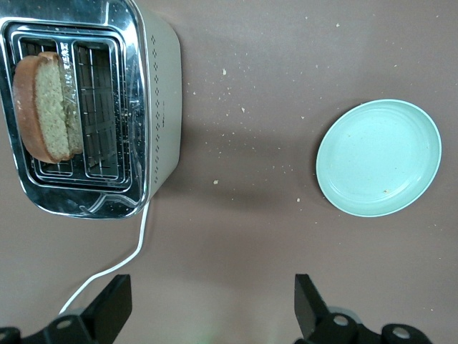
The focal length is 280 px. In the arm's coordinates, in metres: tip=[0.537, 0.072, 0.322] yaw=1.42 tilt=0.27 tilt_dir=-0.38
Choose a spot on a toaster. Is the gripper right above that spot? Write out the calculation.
Toaster: pixel (118, 51)
Spot straight below the gripper: (236, 145)
Error right in the image: about -0.103 m
Error up in the image: about 0.137 m
Image right, in the arm's axes = (cos(yaw), sin(yaw)) = (cos(1.42), sin(1.42)) = (0.150, 0.989)
Image up, in the arm's axes = (-sin(yaw), cos(yaw)) = (-0.989, 0.150)
Move = error right * image right + error up * image up = -0.103 * (0.150, 0.989) + 0.137 * (-0.989, 0.150) = (-0.151, -0.081) m
Goal = tip + move = (0.537, 0.072) + (-0.151, -0.081) = (0.386, -0.009) m
Distance to move = sqrt((-0.151)^2 + (-0.081)^2) = 0.171 m
Lined up (within 0.02 m)? 0.171 >= 0.02, so no
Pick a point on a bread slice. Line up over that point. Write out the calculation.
Bread slice: pixel (48, 134)
Spot straight below the gripper: (236, 145)
Error right in the image: about -0.167 m
Error up in the image: about 0.066 m
Image right, in the arm's axes = (cos(yaw), sin(yaw)) = (cos(1.42), sin(1.42)) = (0.150, 0.989)
Image up, in the arm's axes = (-sin(yaw), cos(yaw)) = (-0.989, 0.150)
Move = error right * image right + error up * image up = -0.167 * (0.150, 0.989) + 0.066 * (-0.989, 0.150) = (-0.090, -0.155) m
Goal = tip + move = (0.537, 0.072) + (-0.090, -0.155) = (0.447, -0.083) m
Distance to move = sqrt((-0.090)^2 + (-0.155)^2) = 0.179 m
Lined up before the move (within 0.02 m)? 0.179 >= 0.02, so no
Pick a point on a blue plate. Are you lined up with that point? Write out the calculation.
Blue plate: pixel (379, 157)
Spot straight below the gripper: (236, 145)
Error right in the image: about 0.240 m
Error up in the image: about -0.022 m
Image right, in the arm's axes = (cos(yaw), sin(yaw)) = (cos(1.42), sin(1.42)) = (0.150, 0.989)
Image up, in the arm's axes = (-sin(yaw), cos(yaw)) = (-0.989, 0.150)
Move = error right * image right + error up * image up = 0.240 * (0.150, 0.989) + (-0.022) * (-0.989, 0.150) = (0.058, 0.234) m
Goal = tip + move = (0.537, 0.072) + (0.058, 0.234) = (0.595, 0.306) m
Distance to move = sqrt(0.058^2 + 0.234^2) = 0.241 m
Lined up (within 0.02 m)? 0.241 >= 0.02, so no
